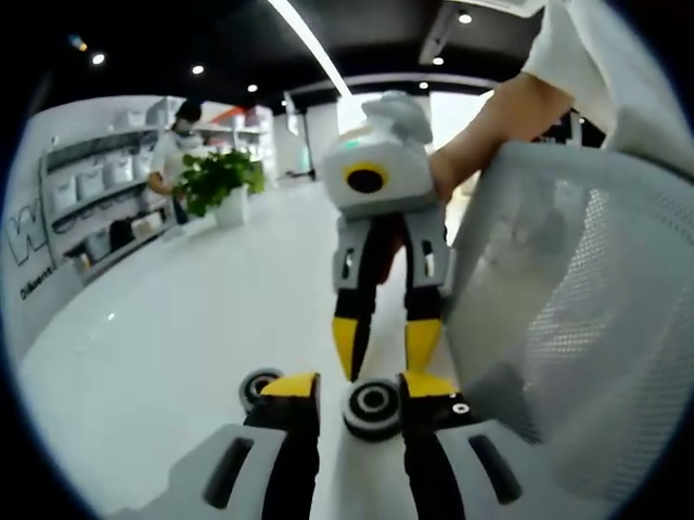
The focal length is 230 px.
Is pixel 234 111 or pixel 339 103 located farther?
pixel 339 103

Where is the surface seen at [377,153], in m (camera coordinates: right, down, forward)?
(0.014, -0.066, 0.123)

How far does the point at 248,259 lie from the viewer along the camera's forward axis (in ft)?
1.375

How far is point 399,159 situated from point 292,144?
5.083 m

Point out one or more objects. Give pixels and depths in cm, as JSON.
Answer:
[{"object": "potted plant", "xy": [217, 179], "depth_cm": 62.3}]

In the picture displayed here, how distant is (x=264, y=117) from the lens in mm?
3718

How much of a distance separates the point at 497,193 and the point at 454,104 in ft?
18.225

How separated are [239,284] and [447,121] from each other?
17.998ft

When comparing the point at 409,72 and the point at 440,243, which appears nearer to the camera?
the point at 440,243

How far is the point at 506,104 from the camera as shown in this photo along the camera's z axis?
0.541 ft

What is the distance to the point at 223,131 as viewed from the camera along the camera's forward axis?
256.1 cm

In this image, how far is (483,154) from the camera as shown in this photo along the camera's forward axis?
20.3 cm

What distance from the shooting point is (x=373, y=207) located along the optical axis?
0.165m

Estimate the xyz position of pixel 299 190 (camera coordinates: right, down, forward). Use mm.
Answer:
(-354, -492, 1422)

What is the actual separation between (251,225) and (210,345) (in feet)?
1.799

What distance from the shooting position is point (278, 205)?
3.220 ft

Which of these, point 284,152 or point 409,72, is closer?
point 409,72

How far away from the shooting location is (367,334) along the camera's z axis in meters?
0.169
